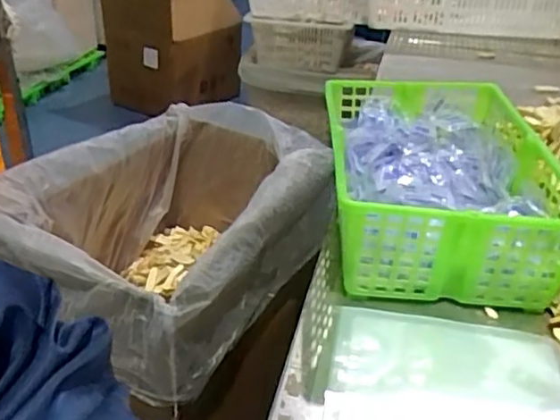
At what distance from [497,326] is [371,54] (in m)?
1.788

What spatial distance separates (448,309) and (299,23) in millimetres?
1737

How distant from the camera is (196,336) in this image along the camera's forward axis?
80.6cm

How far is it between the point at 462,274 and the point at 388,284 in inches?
2.48

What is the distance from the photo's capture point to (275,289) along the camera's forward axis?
3.342ft

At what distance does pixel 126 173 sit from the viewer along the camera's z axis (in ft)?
3.922

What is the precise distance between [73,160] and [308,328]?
2.447 feet

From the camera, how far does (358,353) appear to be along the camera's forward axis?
1.587 ft

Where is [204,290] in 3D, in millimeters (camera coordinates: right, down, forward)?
(-97, 105, 794)

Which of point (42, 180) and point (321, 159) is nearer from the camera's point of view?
point (42, 180)

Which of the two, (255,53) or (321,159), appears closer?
(321,159)

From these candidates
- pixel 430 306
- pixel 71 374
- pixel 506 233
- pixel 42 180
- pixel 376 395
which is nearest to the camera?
pixel 71 374

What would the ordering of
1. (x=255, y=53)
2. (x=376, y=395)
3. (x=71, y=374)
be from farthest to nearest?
(x=255, y=53) → (x=376, y=395) → (x=71, y=374)

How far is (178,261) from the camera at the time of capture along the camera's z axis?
1.227 m

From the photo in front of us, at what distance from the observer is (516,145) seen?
0.664 metres

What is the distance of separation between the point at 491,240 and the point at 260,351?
571 millimetres

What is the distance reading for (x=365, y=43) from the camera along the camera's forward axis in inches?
91.18

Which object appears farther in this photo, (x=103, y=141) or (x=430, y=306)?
(x=103, y=141)

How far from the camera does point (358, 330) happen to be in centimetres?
51.5

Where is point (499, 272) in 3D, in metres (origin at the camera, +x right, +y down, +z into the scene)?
(0.188, 0.053, 0.527)

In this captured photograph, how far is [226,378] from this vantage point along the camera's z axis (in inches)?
39.14

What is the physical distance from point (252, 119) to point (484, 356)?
2.605ft

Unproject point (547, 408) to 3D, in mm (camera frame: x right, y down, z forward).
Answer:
(195, 144, 447)
